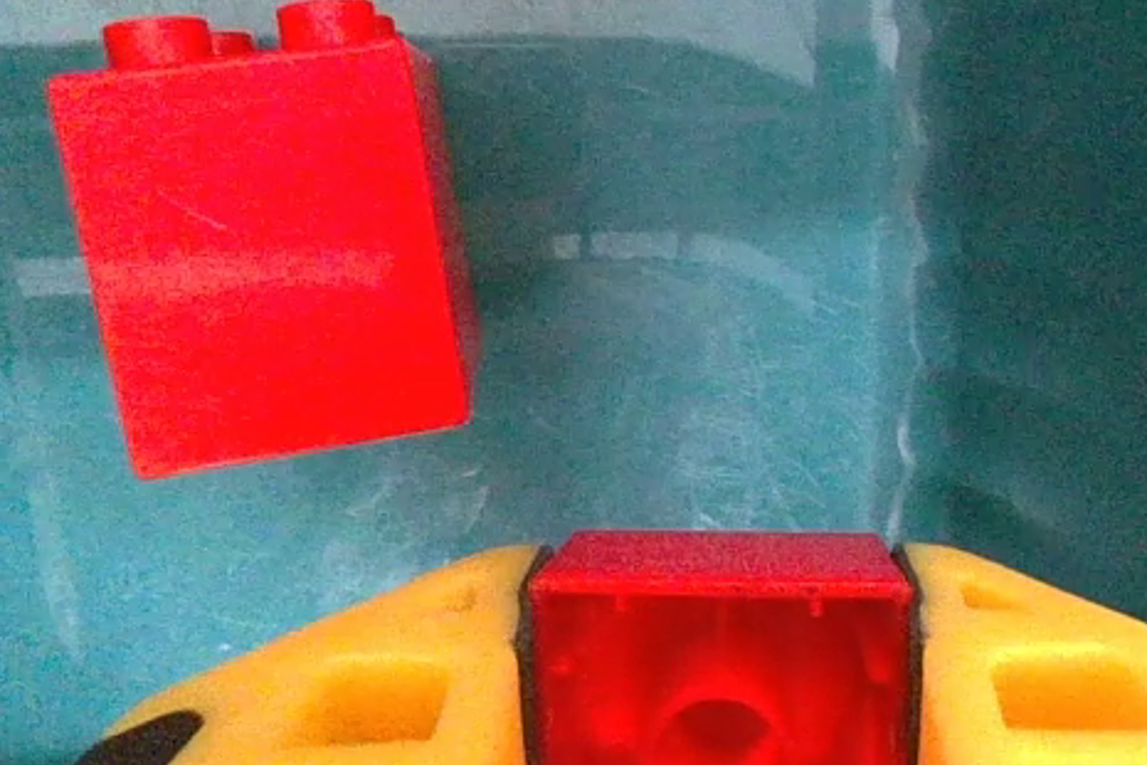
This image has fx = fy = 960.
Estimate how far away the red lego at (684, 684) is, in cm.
7.0
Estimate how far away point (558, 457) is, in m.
0.130
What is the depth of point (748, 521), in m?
0.136
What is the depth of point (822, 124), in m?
0.132
